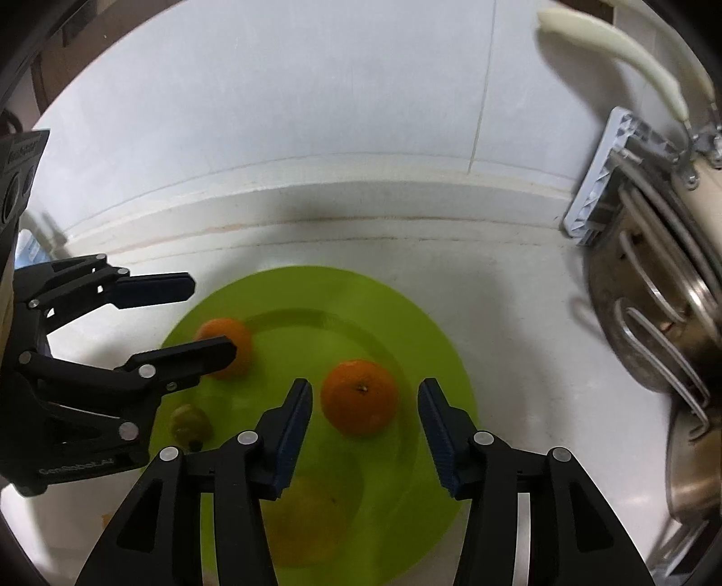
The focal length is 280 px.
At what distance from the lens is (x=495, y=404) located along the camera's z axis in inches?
6.34

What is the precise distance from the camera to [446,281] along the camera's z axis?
21.7 centimetres

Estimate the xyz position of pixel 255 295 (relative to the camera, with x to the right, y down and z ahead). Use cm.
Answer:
(-7.9, -1.0, 19.0)

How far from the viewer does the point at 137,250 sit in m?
0.257

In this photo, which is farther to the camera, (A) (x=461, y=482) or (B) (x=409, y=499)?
(B) (x=409, y=499)

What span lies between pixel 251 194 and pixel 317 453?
22.3 centimetres

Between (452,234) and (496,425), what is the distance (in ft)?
0.565

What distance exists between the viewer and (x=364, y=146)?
0.689ft

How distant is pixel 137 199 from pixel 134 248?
0.070m

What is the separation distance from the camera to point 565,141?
0.179 meters

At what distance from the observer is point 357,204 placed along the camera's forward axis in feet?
0.805

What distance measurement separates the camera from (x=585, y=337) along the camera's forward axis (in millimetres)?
183

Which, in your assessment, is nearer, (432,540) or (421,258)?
(432,540)

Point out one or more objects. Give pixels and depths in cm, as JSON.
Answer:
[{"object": "yellow fruit", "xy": [307, 522], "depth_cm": 8.8}, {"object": "raised white ledge", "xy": [316, 202], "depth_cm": 24.2}, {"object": "small green fruit", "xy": [189, 422], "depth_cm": 13.0}, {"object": "lime green plate", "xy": [316, 289], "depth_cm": 19.2}]

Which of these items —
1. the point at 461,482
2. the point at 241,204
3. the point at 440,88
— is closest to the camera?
the point at 461,482

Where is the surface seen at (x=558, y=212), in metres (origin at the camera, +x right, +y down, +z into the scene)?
(0.211, -0.106, 0.238)

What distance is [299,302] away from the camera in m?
0.189

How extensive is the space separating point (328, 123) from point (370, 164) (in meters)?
0.054
